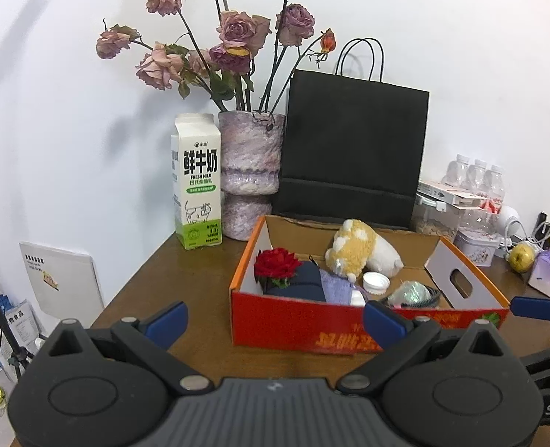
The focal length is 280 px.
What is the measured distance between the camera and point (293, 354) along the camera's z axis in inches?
10.29

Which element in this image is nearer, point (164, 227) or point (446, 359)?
point (446, 359)

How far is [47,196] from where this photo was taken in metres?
0.64

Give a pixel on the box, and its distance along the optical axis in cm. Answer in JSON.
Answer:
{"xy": [352, 329], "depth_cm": 24.3}

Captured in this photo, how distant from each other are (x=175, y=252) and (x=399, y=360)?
1.456ft

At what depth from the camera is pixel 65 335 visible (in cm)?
7.0

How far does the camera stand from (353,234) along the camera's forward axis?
0.40m

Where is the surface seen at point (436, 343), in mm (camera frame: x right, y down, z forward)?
(57, 42, 77)

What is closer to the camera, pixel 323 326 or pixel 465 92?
pixel 323 326

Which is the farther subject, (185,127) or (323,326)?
(185,127)

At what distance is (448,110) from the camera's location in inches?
19.96

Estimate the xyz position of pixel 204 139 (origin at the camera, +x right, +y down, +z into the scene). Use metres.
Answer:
(-0.114, -0.137, 0.423)

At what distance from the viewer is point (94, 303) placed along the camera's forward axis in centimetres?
75.0

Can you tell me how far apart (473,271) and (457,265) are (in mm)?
43

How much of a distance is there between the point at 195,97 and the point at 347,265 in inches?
18.58

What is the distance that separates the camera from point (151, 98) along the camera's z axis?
1.789 feet

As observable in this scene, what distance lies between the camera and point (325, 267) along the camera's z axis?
1.445 feet

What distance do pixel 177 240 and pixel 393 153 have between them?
0.43 metres
